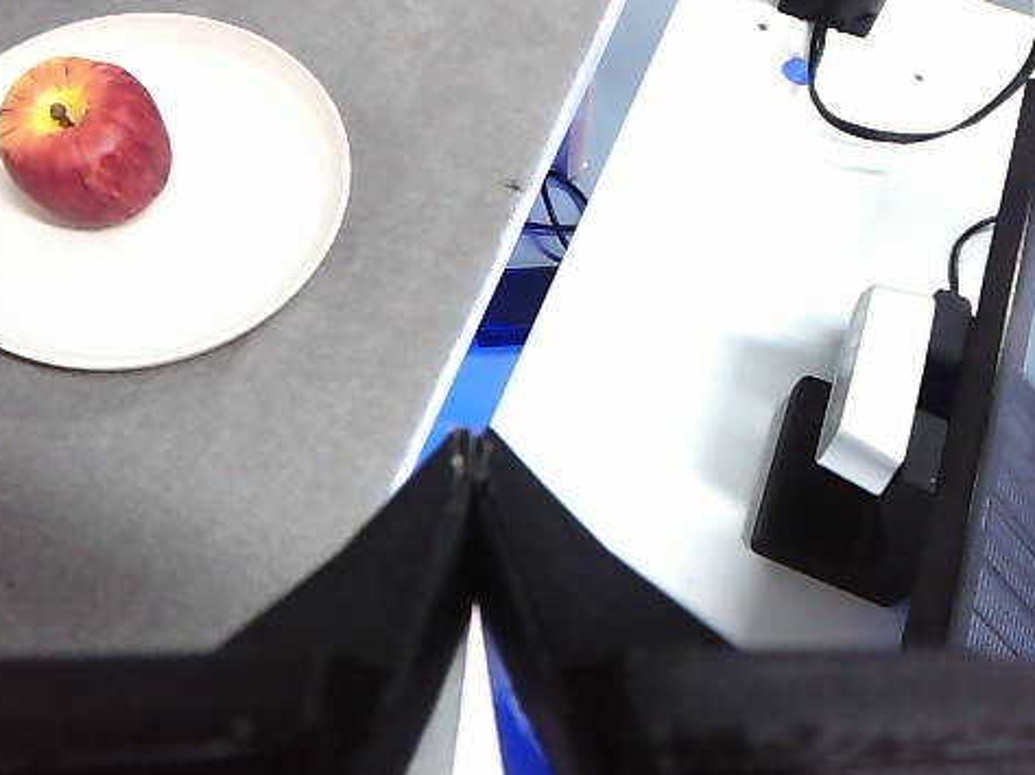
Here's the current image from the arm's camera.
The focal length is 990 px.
**Question:** The apple at (79, 129): how wide? A rough figure will do.
**Answer:** About 8 cm.

**Question:** Measure the plate at (162, 287) to the apple at (79, 129), straight line. A rough figure will do.
**Answer:** About 8 cm.

